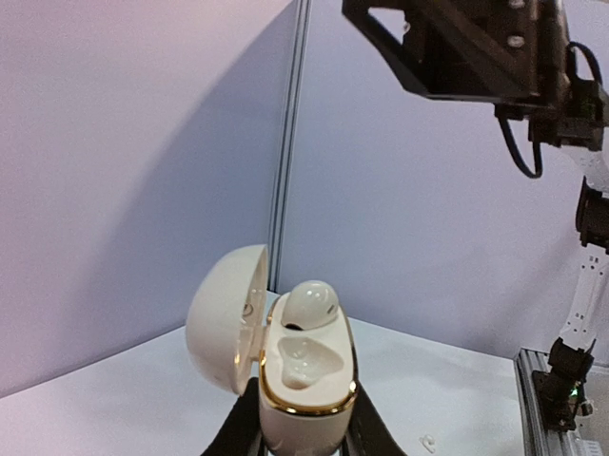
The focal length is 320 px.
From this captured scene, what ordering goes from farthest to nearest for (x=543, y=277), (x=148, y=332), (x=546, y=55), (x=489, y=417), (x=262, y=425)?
(x=543, y=277) → (x=148, y=332) → (x=489, y=417) → (x=546, y=55) → (x=262, y=425)

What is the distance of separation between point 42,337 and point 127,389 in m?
0.162

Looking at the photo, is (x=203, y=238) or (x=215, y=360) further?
(x=203, y=238)

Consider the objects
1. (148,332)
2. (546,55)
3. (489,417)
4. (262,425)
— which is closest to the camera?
(262,425)

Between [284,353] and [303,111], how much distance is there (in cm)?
88.3

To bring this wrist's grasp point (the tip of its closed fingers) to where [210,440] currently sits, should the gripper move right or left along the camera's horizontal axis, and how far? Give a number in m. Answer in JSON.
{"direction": "left", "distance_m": 0.124}

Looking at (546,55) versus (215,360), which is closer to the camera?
(215,360)

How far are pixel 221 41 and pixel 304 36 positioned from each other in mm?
338

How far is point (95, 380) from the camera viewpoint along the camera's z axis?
416 mm

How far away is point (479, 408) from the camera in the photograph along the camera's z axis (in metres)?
0.455

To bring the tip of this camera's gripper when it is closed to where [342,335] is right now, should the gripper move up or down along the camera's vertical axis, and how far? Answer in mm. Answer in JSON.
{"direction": "up", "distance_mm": 24}

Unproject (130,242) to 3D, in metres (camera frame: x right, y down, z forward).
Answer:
(-0.304, 0.035, 0.522)

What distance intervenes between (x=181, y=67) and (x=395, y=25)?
565 mm

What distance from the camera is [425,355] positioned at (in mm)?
641

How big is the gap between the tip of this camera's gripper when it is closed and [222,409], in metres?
0.424

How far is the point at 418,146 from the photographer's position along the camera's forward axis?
0.744 metres

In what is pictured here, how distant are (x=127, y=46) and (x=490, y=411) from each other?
882 millimetres

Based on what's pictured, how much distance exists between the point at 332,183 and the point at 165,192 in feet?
1.478

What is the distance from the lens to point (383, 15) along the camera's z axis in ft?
2.419

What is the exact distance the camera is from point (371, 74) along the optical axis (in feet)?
2.543

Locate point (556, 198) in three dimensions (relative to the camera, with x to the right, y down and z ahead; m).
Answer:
(0.594, -0.058, 0.595)

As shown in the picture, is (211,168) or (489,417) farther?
(211,168)

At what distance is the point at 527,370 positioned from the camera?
559 mm

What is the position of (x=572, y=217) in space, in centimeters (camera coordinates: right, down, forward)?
(63.6, -1.4, 57.8)

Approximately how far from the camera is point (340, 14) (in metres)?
0.791

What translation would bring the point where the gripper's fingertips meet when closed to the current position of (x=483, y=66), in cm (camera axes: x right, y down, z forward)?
(7.7, -12.0, 2.0)

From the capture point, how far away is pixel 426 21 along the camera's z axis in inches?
5.67
